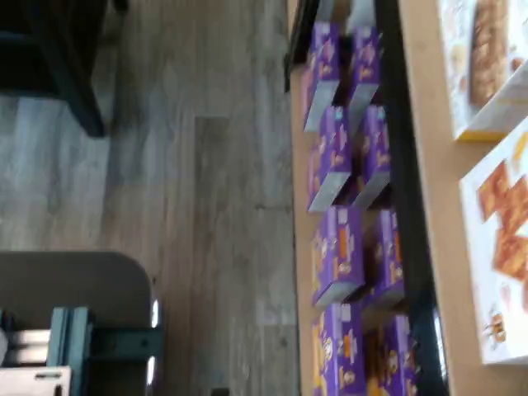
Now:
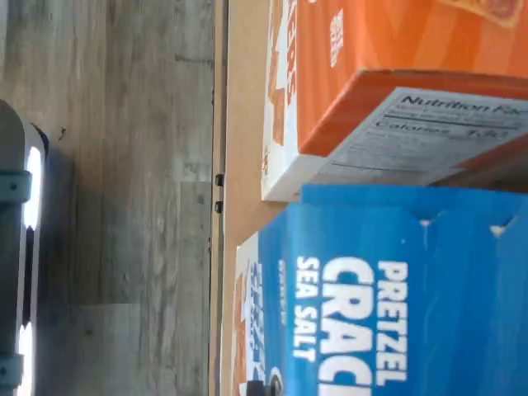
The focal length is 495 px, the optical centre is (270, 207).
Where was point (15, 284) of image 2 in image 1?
out of view
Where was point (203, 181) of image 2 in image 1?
[285, 324]
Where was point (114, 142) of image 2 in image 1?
[200, 288]
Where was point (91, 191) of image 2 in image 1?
[179, 338]
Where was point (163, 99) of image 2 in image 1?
[246, 245]
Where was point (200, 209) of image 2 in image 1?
[283, 353]
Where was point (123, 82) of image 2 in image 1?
[209, 231]
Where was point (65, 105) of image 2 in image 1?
[156, 254]
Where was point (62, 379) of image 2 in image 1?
out of view
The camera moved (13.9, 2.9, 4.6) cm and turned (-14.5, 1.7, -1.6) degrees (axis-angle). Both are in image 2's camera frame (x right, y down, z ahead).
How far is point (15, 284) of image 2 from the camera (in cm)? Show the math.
In image 1: out of view, so can't triangulate
Estimated depth ≈ 66.2 cm
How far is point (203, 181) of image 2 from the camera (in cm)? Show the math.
In image 1: (285, 324)
Lens distortion: small
With the camera's turn undone = (285, 324) rotated by (14.5, -1.7, 1.6) degrees = (269, 197)
Disparity in x = 269 - 203 = 66 px
Pixels from centre = 269 - 270 = -1 px
Depth = (focal length × move right - pixels from centre × move ahead) / disparity = (495 × 13.9 - (-1) × 4.6) / 66 = (6880.5 - (-4.6)) / 66 = 6885.1 / 66 = 104.3 cm
